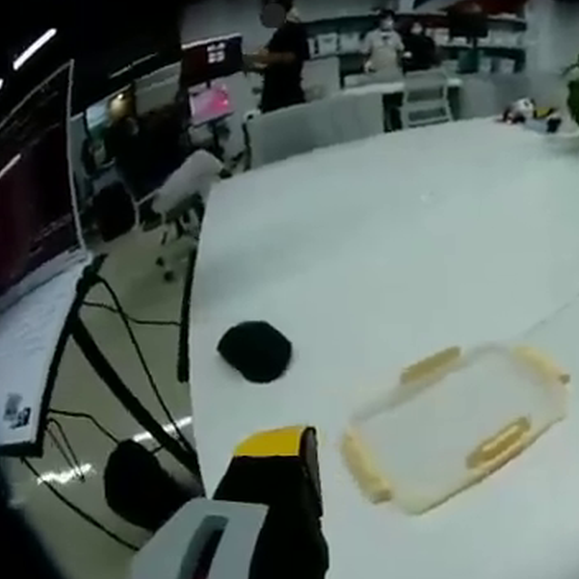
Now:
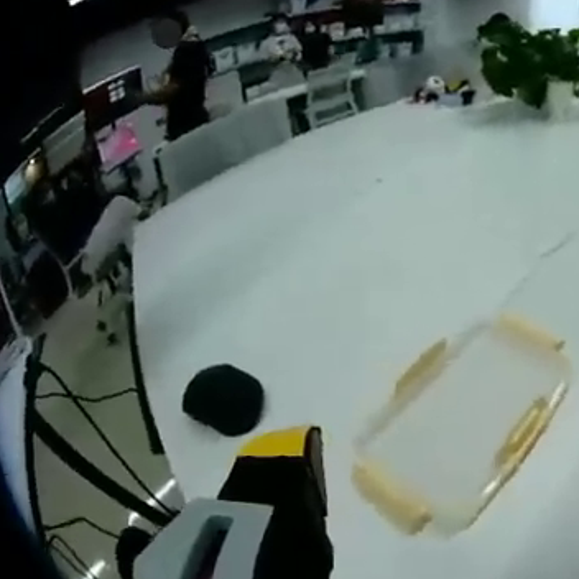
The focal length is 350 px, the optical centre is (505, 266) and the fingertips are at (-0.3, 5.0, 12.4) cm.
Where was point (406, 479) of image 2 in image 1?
[382, 458]
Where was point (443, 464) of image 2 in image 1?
[421, 454]
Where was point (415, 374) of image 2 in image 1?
[423, 370]
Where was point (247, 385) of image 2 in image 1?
[278, 344]
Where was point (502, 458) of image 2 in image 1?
[472, 462]
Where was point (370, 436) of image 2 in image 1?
[367, 415]
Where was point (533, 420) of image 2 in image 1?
[512, 436]
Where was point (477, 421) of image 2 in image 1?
[465, 426]
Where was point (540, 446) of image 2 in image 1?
[514, 463]
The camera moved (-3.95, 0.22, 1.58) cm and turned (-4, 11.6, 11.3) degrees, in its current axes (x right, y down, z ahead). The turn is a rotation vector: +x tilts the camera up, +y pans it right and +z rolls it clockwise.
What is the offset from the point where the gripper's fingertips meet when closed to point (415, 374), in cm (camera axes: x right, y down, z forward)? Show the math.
In image 1: (423, 370)
Lens distortion: small
With the camera's turn undone = (423, 370) rotated by (4, -11.6, -11.3) degrees = (368, 371)
Disparity in x = 368 - 415 = -47 px
Pixels from centre = 368 - 505 = -137 px
Depth = (focal length * move right - pixels from centre * move ahead) / disparity = (350 * (-3.95) - (-137) * 1.58) / (-47) = (-1382.5 - (-216.46)) / (-47) = -1166.04 / (-47) = 24.8 cm
Right of the camera ~ -6.8 cm
Down from the camera ~ 8.1 cm
Offset = (right, down, depth) - fingertips = (-6.8, 8.1, 24.8) - (-0.3, 5.0, 12.4) = (-6.5, 3.1, 12.4) cm
Between the fingers? no
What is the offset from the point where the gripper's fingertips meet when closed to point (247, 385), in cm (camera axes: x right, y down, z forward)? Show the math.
In image 1: (278, 344)
Lens distortion: too large to triangulate
Depth by eye ~ 23.6 cm
Right of the camera ~ -23.1 cm
Down from the camera ~ 10.7 cm
Offset = (right, down, depth) - fingertips = (-23.1, 10.7, 23.6) - (-0.3, 5.0, 12.4) = (-22.8, 5.7, 11.2) cm
Between the fingers? no
